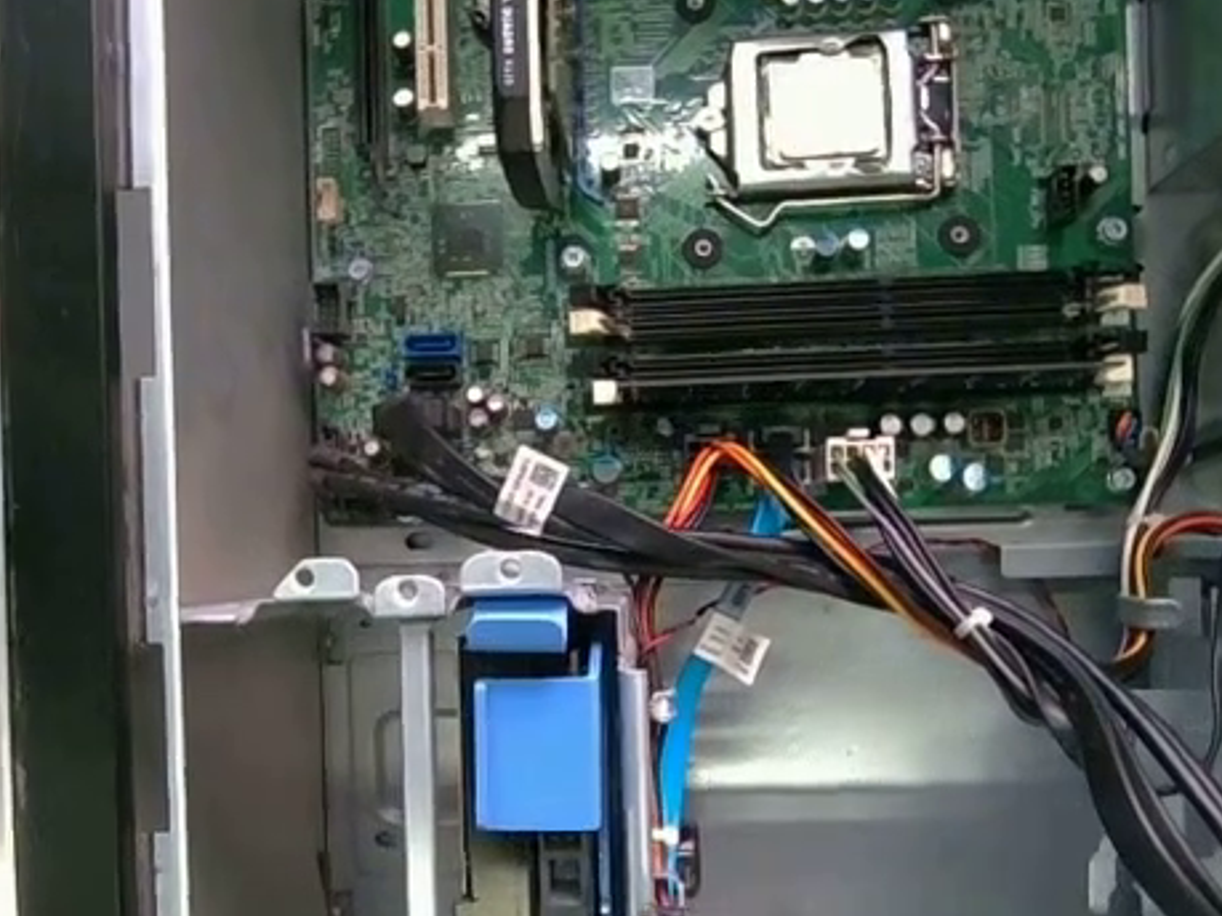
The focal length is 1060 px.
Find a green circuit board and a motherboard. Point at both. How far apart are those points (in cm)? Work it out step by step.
Green circuit board: at (424, 240), depth ~ 32.2 cm
Motherboard: at (666, 182), depth ~ 31.5 cm
Offset in the image plane ~ 7.5 cm
Depth offset = 32.2 - 31.5 = 0.7 cm
Total distance = sqrt(offset in the image plane**2 + depth offset**2) = sqrt(7.5**2 + 0.7**2) = 7.5 cm
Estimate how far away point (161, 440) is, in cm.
17.5
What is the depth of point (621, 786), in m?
0.191
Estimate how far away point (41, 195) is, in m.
0.169
